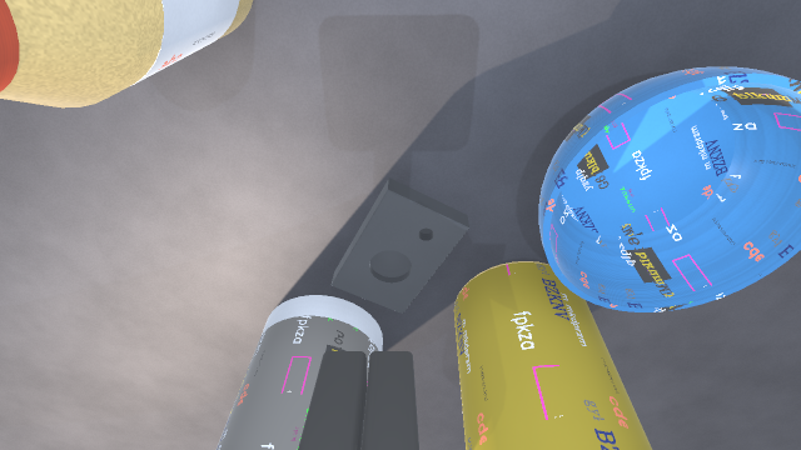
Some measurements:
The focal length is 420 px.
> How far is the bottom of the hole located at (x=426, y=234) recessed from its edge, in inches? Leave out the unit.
0.2
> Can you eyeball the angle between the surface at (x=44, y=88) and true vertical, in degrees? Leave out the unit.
26
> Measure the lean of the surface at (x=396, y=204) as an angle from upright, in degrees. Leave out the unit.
90
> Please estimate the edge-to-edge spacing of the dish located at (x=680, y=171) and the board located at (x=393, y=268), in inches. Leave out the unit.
1.2
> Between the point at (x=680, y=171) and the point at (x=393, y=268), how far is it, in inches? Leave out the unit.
5.1
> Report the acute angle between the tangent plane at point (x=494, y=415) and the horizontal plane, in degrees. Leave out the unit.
90
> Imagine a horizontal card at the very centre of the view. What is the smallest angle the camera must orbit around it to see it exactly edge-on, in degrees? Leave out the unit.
55
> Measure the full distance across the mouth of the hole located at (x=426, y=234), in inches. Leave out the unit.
0.3
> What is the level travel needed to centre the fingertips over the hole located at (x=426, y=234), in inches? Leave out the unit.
1.1
